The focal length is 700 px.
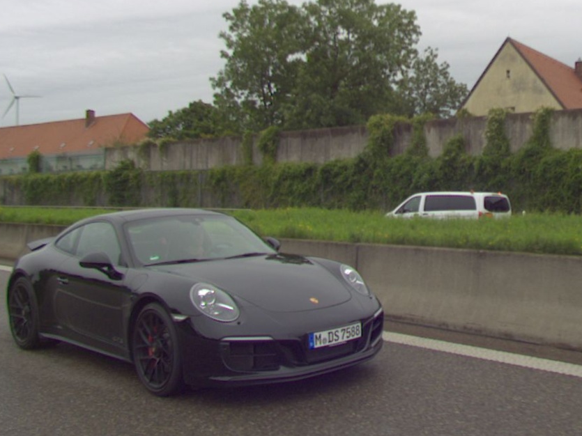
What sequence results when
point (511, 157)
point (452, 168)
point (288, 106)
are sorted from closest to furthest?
point (511, 157), point (452, 168), point (288, 106)

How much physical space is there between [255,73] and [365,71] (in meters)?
9.50

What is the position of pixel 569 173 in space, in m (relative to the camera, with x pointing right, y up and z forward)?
(13.06, 1.99, 31.12)

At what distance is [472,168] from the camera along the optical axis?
35779mm

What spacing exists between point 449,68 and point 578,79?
20.1m

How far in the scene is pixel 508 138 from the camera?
114 ft

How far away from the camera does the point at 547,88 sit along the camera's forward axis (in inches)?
1591

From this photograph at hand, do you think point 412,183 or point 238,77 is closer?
point 412,183

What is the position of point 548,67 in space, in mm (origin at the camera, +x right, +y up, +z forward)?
(17500, 9991, 45062)

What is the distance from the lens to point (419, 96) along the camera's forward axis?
68.2 metres

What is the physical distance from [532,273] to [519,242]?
519 mm

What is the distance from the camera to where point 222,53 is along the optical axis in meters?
55.7

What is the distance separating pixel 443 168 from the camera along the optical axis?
120 feet

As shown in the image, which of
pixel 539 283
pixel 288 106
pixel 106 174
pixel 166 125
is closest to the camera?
pixel 539 283

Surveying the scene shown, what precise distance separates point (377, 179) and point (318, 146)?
5.97 metres

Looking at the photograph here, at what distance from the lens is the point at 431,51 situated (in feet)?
218

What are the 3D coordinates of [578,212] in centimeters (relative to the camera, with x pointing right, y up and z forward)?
(387, 6, 890)

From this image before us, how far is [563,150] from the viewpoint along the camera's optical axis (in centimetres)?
3266

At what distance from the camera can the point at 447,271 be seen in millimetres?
7310

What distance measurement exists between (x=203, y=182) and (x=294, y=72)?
34.1 feet

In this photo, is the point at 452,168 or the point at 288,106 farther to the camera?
the point at 288,106

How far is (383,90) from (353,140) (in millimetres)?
6767

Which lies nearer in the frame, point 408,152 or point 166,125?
point 408,152
